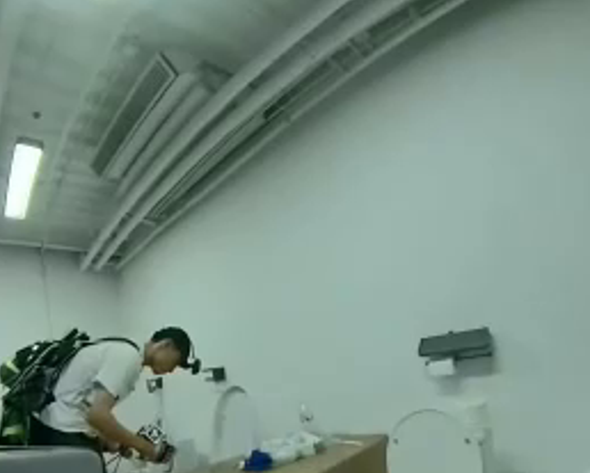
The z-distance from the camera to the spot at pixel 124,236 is 337 cm.
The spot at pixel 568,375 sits 92 cm from the camera.
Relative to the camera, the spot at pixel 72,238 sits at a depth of 387 cm.
